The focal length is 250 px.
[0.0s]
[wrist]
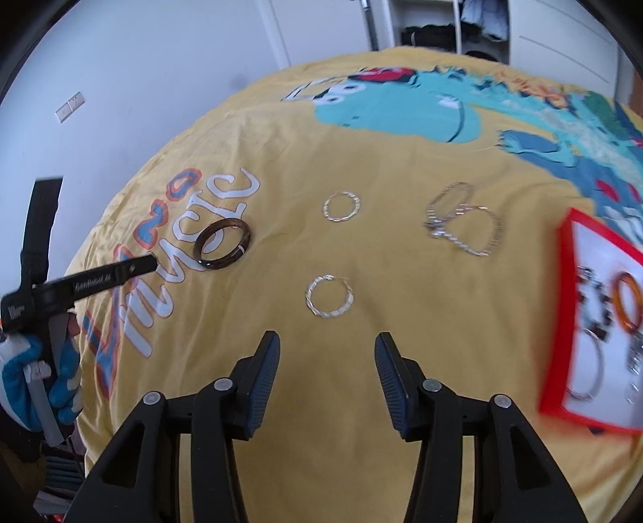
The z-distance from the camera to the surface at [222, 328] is 8.3 in.
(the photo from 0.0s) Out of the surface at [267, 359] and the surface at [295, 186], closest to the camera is the surface at [267, 359].
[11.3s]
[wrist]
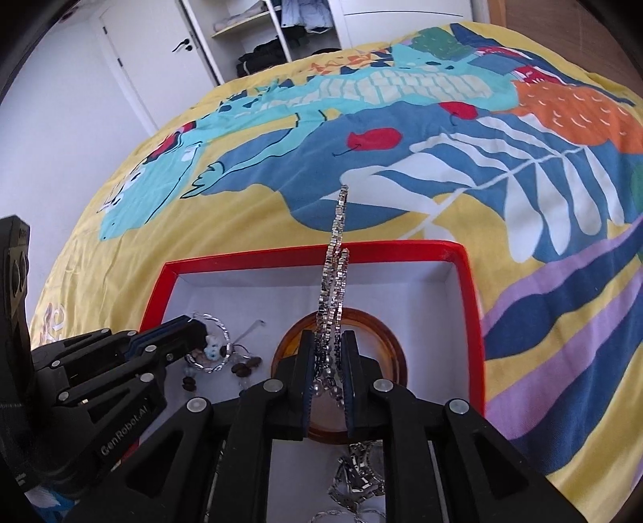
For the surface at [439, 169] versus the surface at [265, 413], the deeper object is the surface at [439, 169].
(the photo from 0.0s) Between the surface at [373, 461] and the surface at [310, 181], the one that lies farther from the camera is the surface at [310, 181].
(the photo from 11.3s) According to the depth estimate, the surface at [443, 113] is 9.3 in from the camera.
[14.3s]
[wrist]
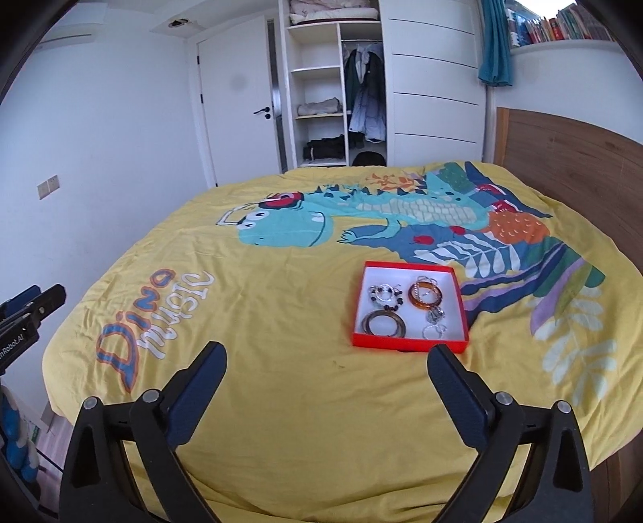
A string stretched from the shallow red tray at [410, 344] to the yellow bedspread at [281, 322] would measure 9.6 in.
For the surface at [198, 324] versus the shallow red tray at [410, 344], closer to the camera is the shallow red tray at [410, 344].
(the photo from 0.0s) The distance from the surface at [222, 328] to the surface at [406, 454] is 7.4 in.
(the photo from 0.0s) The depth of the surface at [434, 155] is 10.8 in.
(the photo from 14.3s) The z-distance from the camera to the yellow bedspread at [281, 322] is 18.6 in.
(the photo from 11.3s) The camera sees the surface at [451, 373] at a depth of 4.3 in.
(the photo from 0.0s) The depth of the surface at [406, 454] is 5.2 in.
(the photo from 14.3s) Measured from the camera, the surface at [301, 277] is 22.6 in away.
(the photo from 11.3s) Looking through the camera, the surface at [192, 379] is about 5.6 in away.
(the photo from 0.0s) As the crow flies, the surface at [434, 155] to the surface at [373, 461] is 13.2 in.
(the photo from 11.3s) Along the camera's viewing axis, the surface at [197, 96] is 52.4 in out.
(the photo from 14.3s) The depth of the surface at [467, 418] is 2.7 in.
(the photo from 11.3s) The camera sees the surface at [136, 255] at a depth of 9.7 in.
